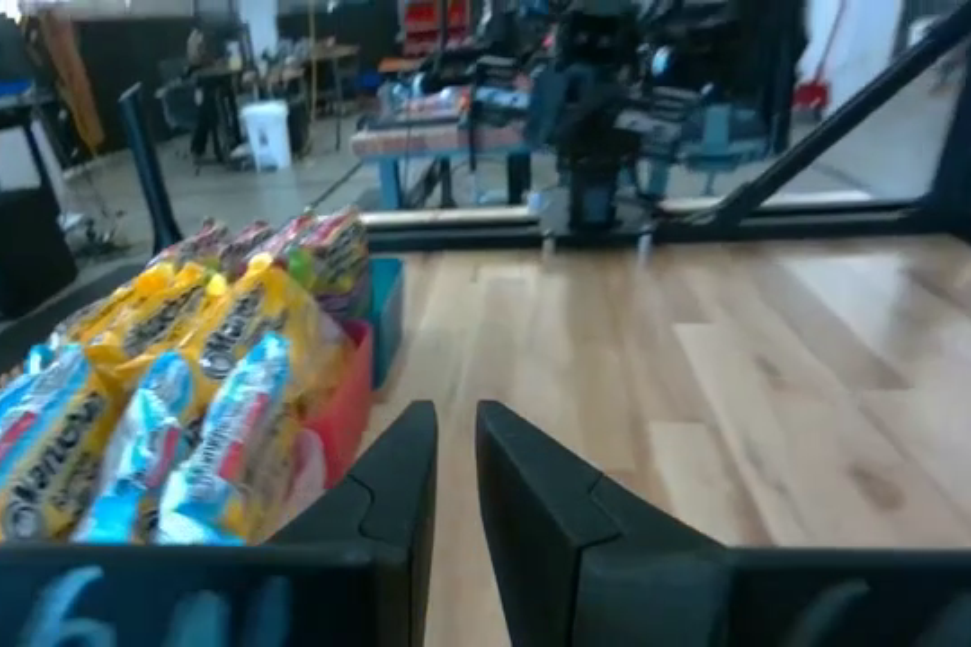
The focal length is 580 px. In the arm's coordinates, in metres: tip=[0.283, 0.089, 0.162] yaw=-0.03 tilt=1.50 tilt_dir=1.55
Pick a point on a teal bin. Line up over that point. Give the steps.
Teal bin: pixel (387, 268)
Going straight down, the gripper lands: below the picture
Gap right in the picture ≈ -0.042 m
Gap up in the picture ≈ 0.406 m
Picture right, in the arm's axes = (cos(yaw), sin(yaw)) = (cos(-0.03), sin(-0.03)) = (1.000, -0.030)
Picture up, in the arm's axes = (-sin(yaw), cos(yaw)) = (0.030, 1.000)
Move = gap right × picture right + gap up × picture up = -0.042 × (1.000, -0.030) + 0.406 × (0.030, 1.000) = (-0.030, 0.407) m
New position = tip + move = (0.283, 0.089) + (-0.030, 0.407) = (0.253, 0.496) m
Distance to move = √((-0.030)² + 0.407²) = 0.408 m
Lined up to begin with (within 0.02 m)? 0.408 ≥ 0.02, so no
